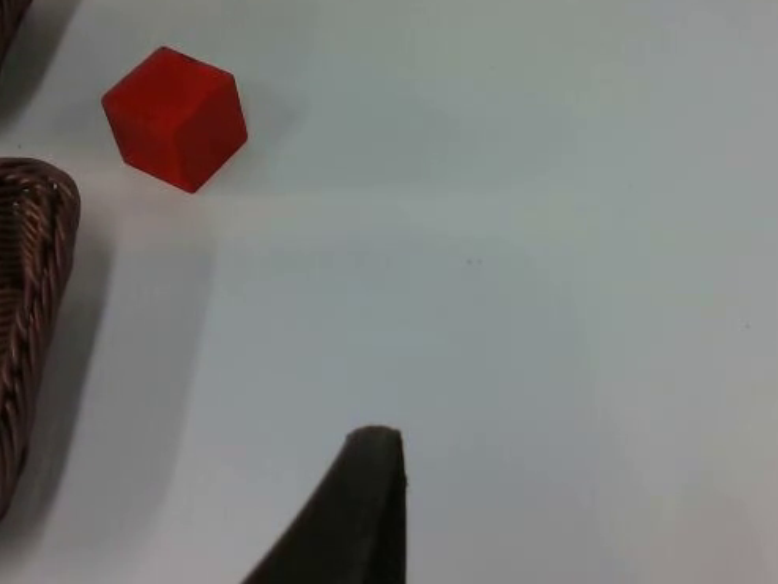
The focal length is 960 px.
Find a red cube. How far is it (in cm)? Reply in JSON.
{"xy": [174, 117], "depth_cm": 49.4}
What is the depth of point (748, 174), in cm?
52.3
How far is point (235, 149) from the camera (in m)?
0.542
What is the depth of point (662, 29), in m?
0.604
